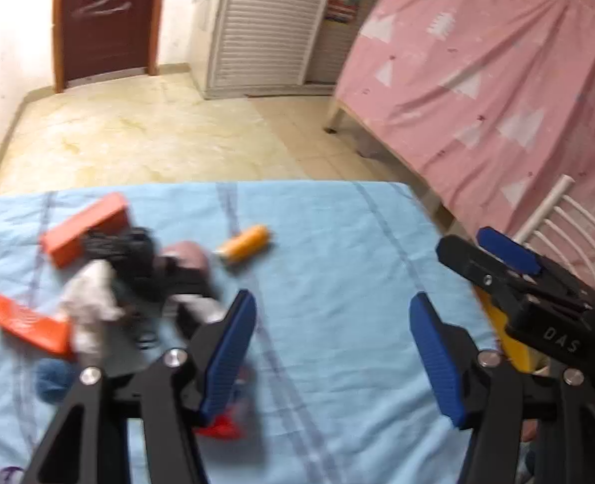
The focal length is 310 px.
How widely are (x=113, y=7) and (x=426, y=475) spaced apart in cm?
273.5

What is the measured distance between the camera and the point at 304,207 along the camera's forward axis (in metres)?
0.333

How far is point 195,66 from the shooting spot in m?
1.975

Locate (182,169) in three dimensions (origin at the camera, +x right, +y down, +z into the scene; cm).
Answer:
(-58.2, -35.1, 144.5)

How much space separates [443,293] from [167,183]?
315mm

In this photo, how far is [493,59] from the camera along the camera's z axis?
3.289 ft

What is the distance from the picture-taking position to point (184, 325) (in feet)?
0.600

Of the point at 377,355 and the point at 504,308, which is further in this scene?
the point at 377,355

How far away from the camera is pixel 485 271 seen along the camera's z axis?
0.450 ft

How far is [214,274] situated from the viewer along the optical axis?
0.257 meters

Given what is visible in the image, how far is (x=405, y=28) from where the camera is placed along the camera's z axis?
1.276 meters

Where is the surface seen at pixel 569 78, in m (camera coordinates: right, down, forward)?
(1.100, -0.670, 0.752)

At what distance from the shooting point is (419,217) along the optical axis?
36.7cm

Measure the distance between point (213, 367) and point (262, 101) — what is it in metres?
2.276

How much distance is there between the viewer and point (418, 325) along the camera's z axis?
10.3 cm

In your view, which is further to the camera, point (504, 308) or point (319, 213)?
point (319, 213)

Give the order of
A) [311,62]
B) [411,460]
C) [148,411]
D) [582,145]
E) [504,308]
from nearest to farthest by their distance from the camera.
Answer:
[148,411] < [504,308] < [411,460] < [582,145] < [311,62]

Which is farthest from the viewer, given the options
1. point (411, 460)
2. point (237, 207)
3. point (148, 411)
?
point (237, 207)

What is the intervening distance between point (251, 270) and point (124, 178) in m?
1.365

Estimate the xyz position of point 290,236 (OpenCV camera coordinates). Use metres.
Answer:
(-0.007, -0.005, 0.302)

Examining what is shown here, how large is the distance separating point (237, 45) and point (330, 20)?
2.481 ft

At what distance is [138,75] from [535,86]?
2.702 meters

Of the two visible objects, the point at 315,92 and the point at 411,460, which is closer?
the point at 411,460
